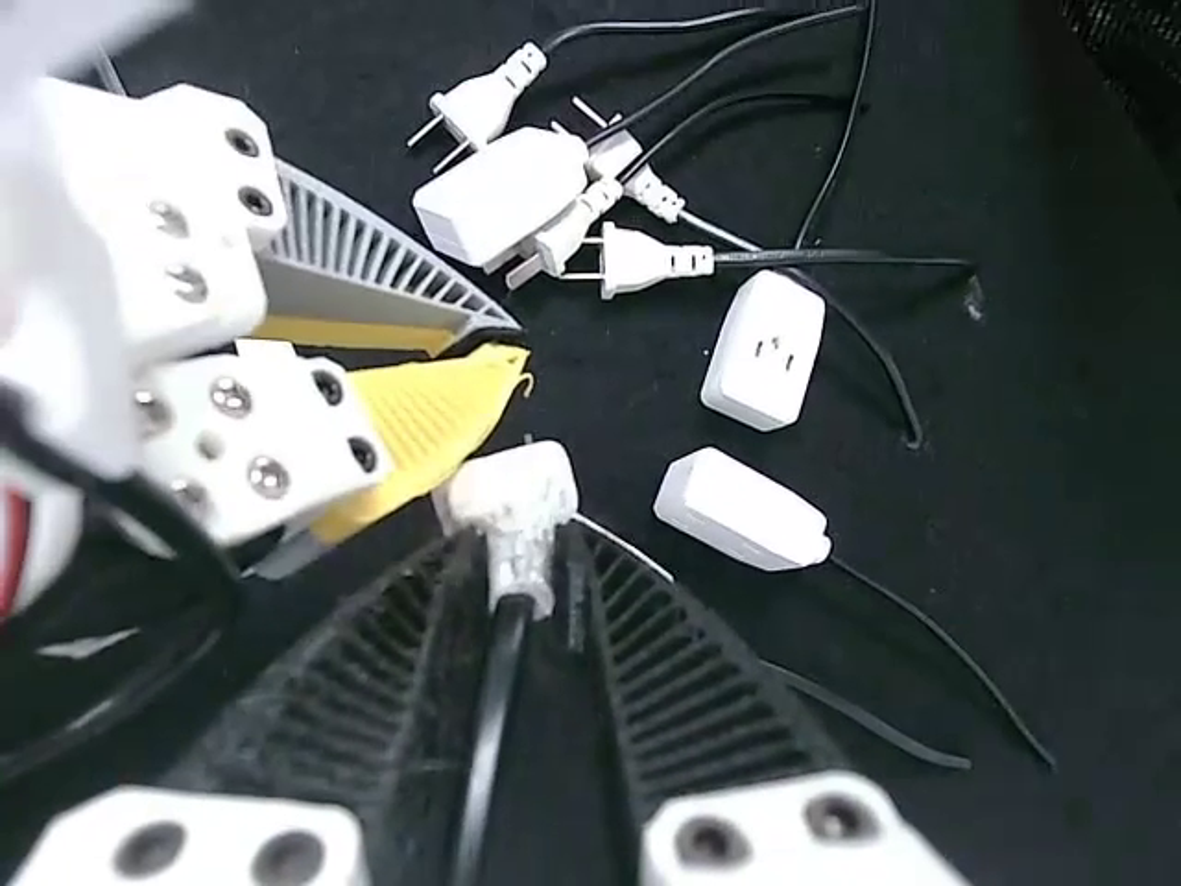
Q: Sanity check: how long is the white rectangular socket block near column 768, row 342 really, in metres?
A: 0.052 metres
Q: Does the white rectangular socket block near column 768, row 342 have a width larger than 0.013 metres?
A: yep
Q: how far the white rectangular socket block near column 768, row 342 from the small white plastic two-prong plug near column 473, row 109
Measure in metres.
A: 0.122 metres
